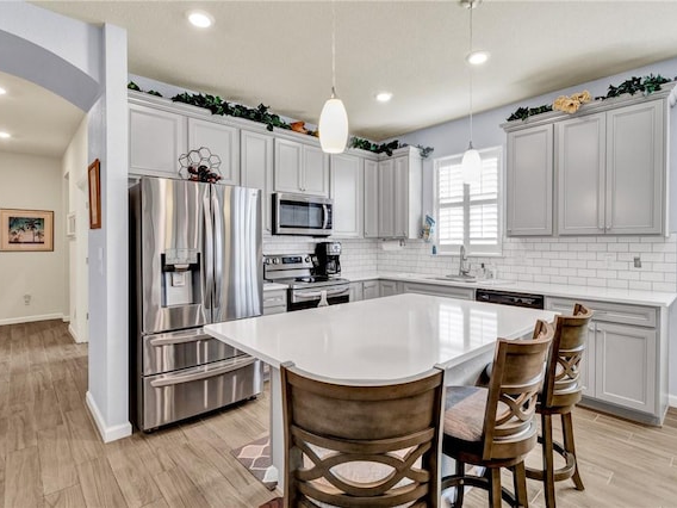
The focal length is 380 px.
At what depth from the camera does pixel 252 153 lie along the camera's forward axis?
3746 millimetres

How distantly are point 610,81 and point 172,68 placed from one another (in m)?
3.78

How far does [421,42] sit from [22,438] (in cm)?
393

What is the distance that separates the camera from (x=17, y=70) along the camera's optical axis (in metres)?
2.71

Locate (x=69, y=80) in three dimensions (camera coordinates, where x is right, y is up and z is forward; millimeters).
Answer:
(-1870, 1208, 2707)

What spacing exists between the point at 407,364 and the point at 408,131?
425cm

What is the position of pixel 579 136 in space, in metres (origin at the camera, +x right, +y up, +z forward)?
(2.04, 0.99, 3.16)

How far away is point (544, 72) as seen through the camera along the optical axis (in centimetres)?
320

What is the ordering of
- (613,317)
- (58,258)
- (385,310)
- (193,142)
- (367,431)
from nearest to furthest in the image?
(367,431) < (385,310) < (613,317) < (193,142) < (58,258)

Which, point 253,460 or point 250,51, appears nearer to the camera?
point 253,460

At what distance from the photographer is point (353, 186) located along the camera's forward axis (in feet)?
15.5

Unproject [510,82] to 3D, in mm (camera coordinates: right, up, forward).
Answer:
(1562, 1550, 3408)

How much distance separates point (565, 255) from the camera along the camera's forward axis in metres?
3.57

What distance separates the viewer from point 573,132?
3198mm

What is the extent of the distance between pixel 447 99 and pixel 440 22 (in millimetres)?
1389

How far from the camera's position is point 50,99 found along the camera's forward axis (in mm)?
4063

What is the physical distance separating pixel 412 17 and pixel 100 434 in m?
3.50

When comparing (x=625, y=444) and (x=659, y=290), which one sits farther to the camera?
(x=659, y=290)

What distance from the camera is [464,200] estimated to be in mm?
4405

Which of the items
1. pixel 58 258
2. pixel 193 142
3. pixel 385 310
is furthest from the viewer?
pixel 58 258

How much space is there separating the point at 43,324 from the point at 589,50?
7.87 m

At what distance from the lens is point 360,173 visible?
4.81 m

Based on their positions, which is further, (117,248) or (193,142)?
(193,142)
